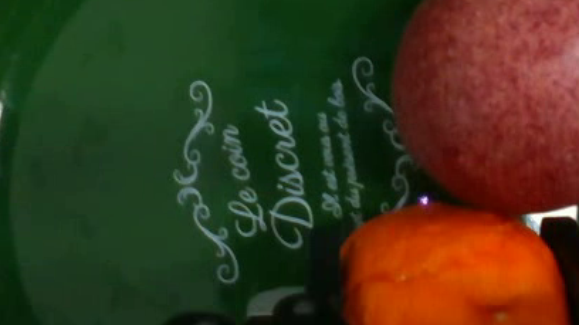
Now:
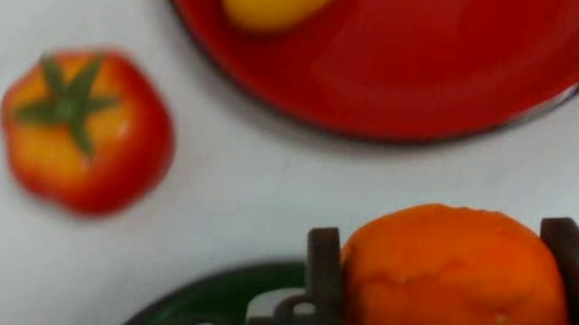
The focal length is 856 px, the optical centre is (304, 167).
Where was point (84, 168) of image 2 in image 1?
out of view
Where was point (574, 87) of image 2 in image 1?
out of view
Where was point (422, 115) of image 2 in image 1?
out of view
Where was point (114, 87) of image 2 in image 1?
out of view
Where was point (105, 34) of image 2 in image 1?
out of view
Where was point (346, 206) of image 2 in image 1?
out of view
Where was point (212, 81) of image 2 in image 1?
out of view
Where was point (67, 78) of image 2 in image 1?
out of view
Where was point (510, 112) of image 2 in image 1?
out of view
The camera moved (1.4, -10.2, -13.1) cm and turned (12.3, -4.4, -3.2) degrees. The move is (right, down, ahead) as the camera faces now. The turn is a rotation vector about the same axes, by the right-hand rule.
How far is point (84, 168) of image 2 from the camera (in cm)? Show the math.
In image 1: out of view, so can't triangulate
Depth by eye ~ 35.6 cm
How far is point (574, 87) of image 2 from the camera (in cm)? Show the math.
In image 1: out of view, so can't triangulate
Depth by eye ~ 35.3 cm
